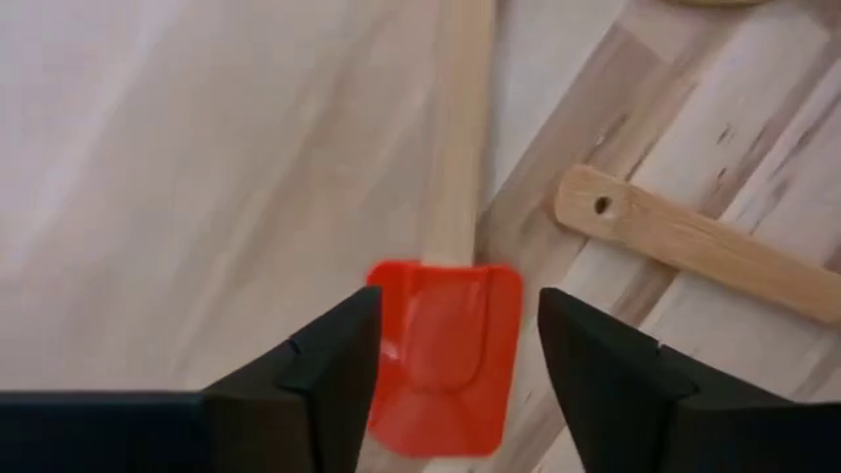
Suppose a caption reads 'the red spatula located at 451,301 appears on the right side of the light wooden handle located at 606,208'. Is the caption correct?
No
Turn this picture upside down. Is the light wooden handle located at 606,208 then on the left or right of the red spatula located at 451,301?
Left
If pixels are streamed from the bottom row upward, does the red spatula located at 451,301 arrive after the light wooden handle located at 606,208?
No
